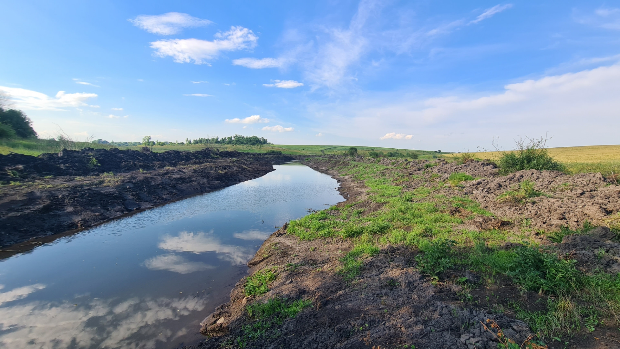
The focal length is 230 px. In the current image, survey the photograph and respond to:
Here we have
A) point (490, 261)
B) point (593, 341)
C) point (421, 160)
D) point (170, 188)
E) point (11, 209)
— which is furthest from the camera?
point (421, 160)

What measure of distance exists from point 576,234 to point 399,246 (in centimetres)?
463

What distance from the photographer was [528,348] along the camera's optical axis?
333cm

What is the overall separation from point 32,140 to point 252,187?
1297 inches

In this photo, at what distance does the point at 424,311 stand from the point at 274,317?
3231 millimetres

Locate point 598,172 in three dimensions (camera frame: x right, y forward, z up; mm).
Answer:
(12758, 10219, 78)

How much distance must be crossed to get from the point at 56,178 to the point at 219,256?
63.5ft

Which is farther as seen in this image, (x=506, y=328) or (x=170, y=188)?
(x=170, y=188)

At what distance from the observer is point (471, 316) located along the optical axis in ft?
13.9

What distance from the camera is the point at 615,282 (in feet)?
14.0

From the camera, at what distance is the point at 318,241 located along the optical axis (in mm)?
9891

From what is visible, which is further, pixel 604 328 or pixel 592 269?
pixel 592 269

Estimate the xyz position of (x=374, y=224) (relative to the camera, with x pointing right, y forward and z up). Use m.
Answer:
(2.88, 10.40, -2.24)

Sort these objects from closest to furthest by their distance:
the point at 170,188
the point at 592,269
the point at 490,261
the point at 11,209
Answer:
the point at 592,269, the point at 490,261, the point at 11,209, the point at 170,188

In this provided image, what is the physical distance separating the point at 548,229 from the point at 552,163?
1081cm

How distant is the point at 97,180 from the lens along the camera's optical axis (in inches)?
754

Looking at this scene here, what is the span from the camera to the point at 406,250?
7656 mm

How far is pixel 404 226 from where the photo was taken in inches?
396

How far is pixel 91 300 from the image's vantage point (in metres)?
7.11

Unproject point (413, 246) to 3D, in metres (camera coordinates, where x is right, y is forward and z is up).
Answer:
(3.54, 7.92, -2.47)

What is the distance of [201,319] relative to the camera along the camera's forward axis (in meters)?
6.35

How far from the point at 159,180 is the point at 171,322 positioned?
65.3 ft

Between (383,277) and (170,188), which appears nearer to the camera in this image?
(383,277)
